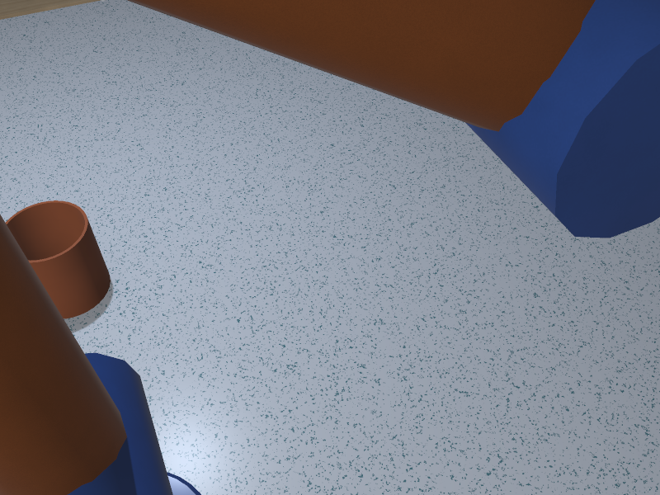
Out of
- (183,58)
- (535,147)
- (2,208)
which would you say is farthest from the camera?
(183,58)

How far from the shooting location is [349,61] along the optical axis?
0.222 metres

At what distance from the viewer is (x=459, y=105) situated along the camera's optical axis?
249mm

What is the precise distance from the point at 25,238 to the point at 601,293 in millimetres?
640

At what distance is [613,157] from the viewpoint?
0.248 metres

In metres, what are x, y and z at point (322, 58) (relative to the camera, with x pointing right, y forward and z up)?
(-0.002, 0.222, 0.063)

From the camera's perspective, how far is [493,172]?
2.912 feet

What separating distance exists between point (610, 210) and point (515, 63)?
82mm

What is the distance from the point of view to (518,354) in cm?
69.2

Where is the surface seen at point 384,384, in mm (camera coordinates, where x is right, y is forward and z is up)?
(55, 670, -137)

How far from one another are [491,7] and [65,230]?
64.7 cm

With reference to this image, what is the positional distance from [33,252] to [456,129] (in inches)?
22.73

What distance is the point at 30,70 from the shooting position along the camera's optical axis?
1076 mm

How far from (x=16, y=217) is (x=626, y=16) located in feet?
2.145

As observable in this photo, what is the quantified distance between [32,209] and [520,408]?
0.548m

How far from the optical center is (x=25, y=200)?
86.6cm

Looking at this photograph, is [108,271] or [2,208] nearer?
[108,271]

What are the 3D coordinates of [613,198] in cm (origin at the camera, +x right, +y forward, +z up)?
(11.3, 26.8, 2.0)

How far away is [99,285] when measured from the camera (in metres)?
0.738

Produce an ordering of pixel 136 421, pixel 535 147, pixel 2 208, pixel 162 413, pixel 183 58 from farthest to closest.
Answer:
pixel 183 58 → pixel 2 208 → pixel 162 413 → pixel 136 421 → pixel 535 147

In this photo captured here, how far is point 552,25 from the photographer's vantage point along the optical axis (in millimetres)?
227

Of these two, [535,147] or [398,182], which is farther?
[398,182]

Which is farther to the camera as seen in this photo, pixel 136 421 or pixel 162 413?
pixel 162 413
